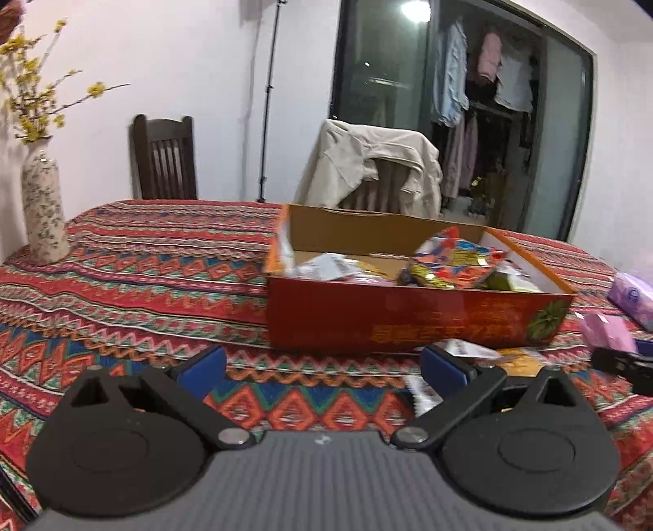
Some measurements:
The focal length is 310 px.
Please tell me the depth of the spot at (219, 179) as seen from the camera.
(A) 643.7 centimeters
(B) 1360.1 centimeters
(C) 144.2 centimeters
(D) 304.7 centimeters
C
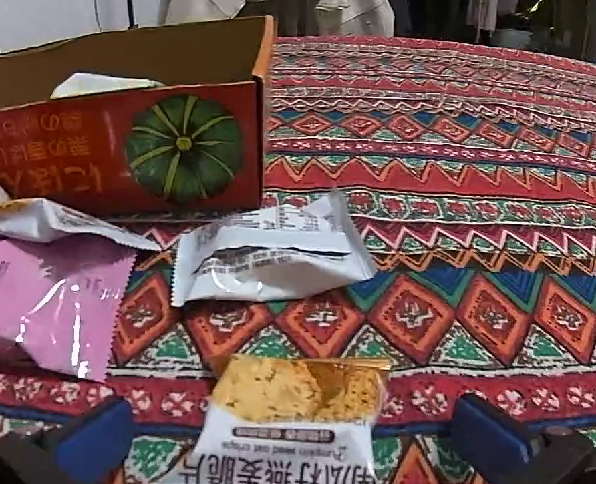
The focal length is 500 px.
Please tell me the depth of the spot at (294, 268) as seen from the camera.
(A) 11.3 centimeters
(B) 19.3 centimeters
B
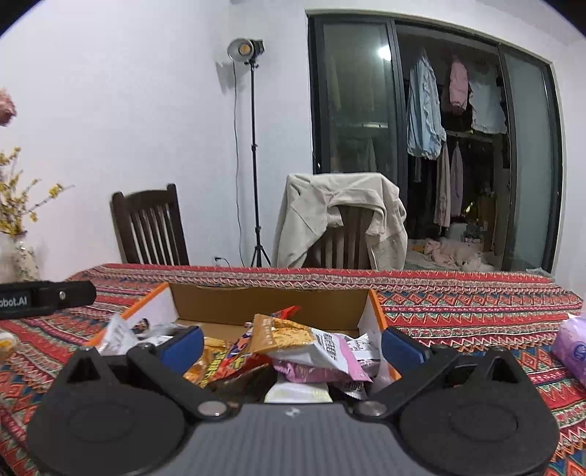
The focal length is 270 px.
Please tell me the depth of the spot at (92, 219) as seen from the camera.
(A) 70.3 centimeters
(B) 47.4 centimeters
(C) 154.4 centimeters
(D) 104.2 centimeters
A
